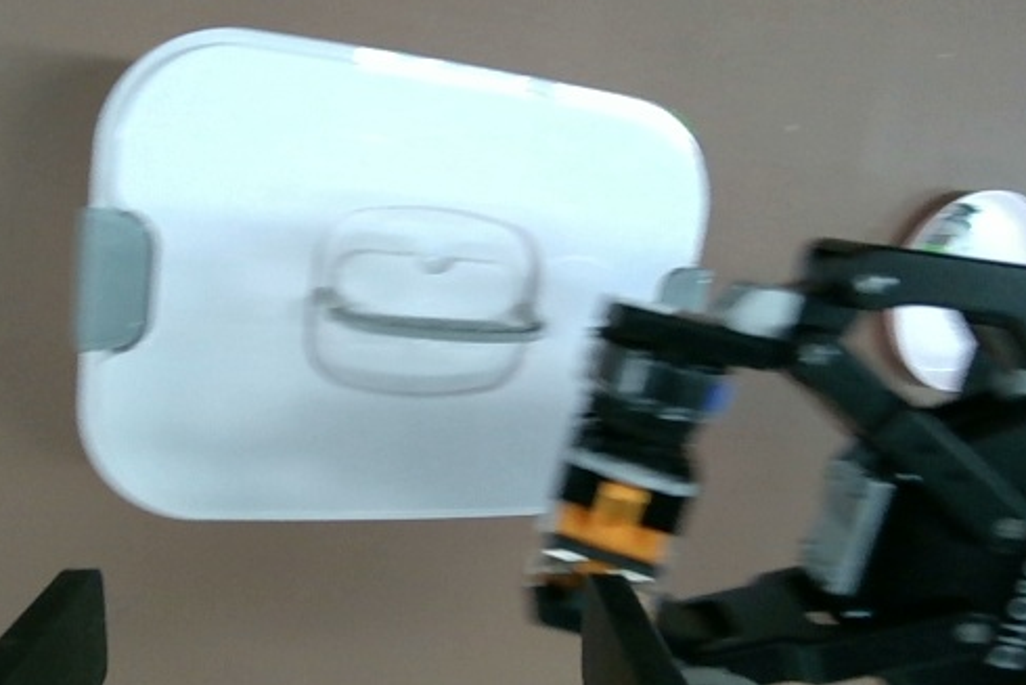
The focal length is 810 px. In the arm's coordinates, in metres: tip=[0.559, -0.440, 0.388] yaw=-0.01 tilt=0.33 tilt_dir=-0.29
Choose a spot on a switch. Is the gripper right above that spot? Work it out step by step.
Switch: at (629, 468)
Spot straight below the gripper: (214, 359)
Error right in the image ≈ 0.064 m
Error up in the image ≈ 0.025 m (measured parallel to the ground, though from here the point appears below the landing spot)
Image right, in the arm's axes = (cos(yaw), sin(yaw)) = (cos(-0.01), sin(-0.01)) = (1.000, -0.010)
Image up, in the arm's axes = (-sin(yaw), cos(yaw)) = (0.010, 1.000)
Move = error right × image right + error up × image up = 0.064 × (1.000, -0.010) + 0.025 × (0.010, 1.000) = (0.064, 0.024) m
Target = tip + move = (0.559, -0.440) + (0.064, 0.024) = (0.623, -0.416) m
Distance to move = √(0.064² + 0.024²) = 0.068 m
Lined up (within 0.02 m)? 0.068 ≥ 0.02, so no
